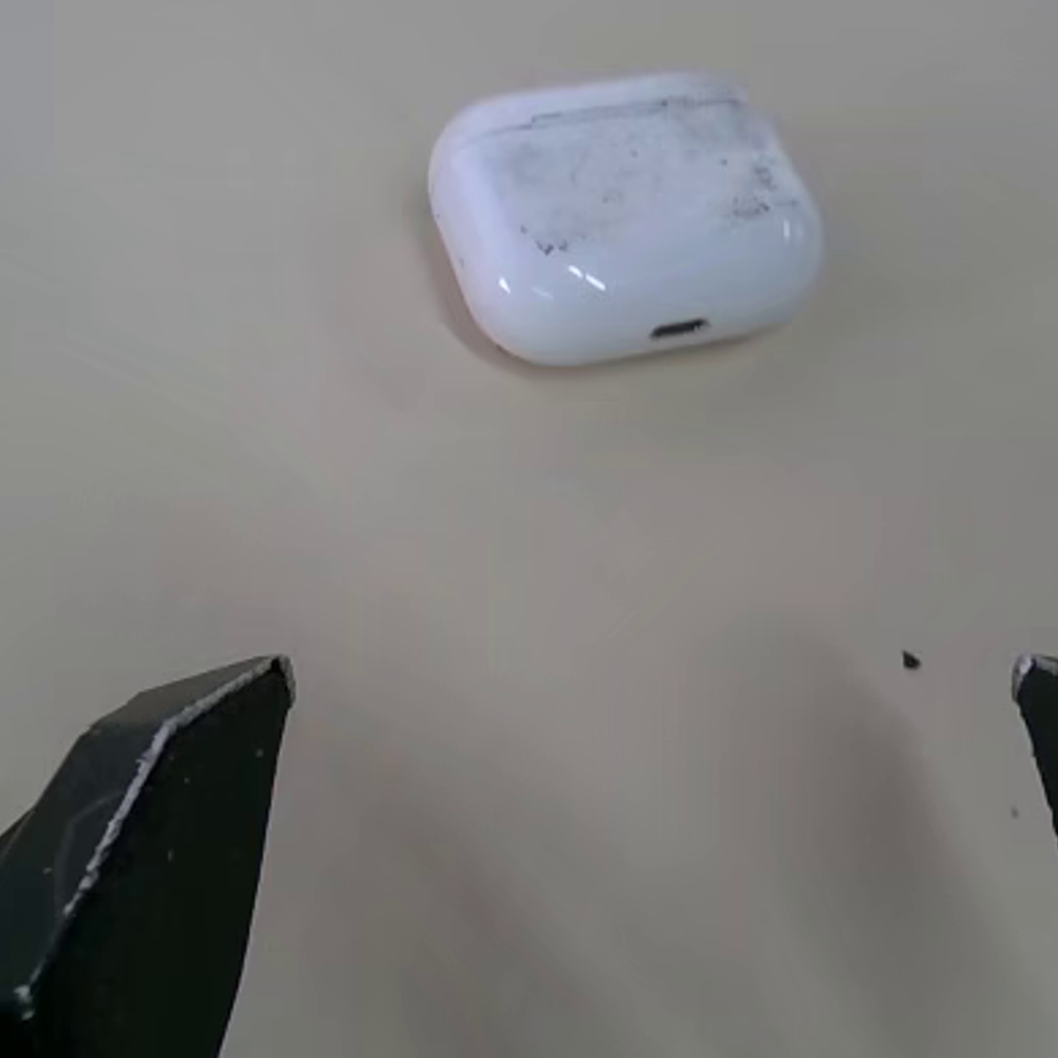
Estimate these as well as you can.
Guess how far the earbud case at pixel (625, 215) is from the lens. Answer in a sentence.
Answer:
The camera is 13 cm from the earbud case at pixel (625, 215).
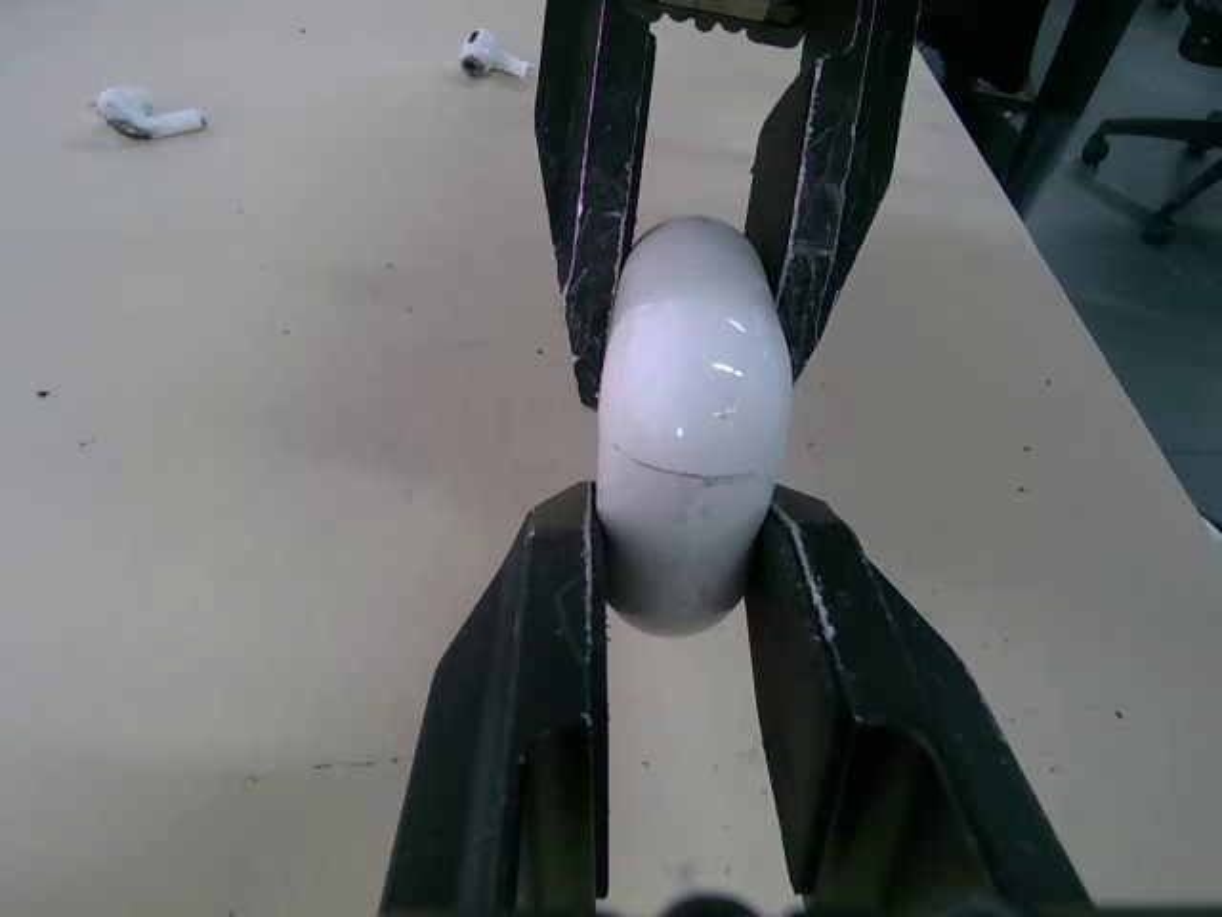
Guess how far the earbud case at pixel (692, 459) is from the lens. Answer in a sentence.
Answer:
The camera is 7 cm from the earbud case at pixel (692, 459).
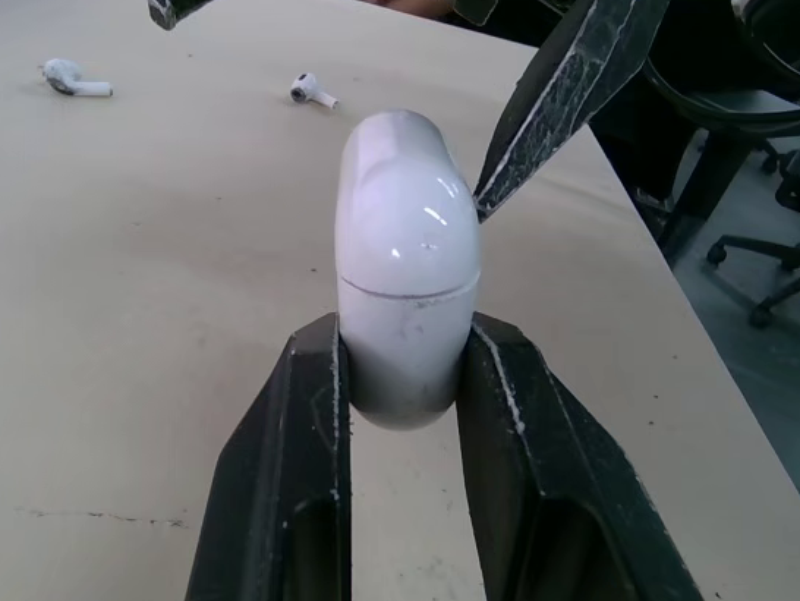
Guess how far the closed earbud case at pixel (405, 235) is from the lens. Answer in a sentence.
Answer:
The camera is 7 cm from the closed earbud case at pixel (405, 235).
